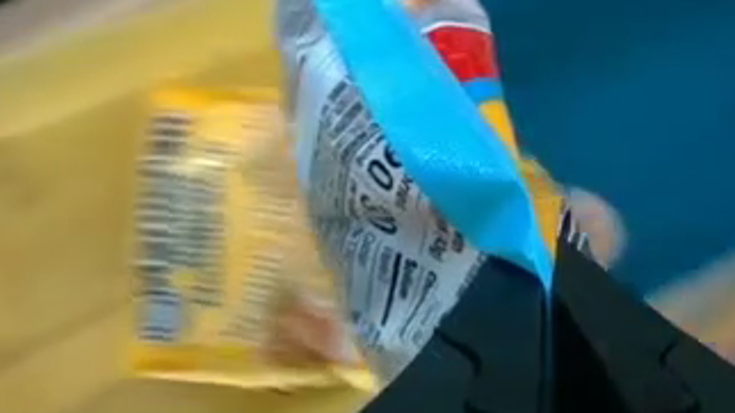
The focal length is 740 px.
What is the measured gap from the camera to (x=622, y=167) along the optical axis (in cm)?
38.1

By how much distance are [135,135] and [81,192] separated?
36 millimetres

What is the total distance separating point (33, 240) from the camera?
1.209 ft

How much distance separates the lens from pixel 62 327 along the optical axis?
36.5 cm

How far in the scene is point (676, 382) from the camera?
6.3cm

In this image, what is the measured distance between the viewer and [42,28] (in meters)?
0.380

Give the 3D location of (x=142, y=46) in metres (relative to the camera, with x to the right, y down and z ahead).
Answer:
(-0.110, -0.080, 0.379)

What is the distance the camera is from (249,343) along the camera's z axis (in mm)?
324

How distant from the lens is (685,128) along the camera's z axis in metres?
0.384

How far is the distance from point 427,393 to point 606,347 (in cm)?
1.9

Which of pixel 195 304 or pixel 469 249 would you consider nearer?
pixel 469 249

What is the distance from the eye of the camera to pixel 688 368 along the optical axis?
0.065 meters

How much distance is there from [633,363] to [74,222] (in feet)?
1.125

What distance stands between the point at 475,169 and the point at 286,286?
0.770 feet

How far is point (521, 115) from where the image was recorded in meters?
0.382

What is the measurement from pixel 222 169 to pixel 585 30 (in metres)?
0.207

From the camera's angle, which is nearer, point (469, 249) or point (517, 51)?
point (469, 249)

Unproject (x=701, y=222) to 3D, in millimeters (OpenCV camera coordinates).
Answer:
(179, 9, 378)

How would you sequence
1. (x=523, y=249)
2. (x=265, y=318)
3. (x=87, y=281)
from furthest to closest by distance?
(x=87, y=281), (x=265, y=318), (x=523, y=249)

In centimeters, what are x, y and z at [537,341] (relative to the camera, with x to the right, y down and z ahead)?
(1.7, 1.3, 7.4)

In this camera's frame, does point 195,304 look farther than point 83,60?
No

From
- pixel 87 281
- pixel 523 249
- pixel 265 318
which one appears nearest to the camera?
pixel 523 249
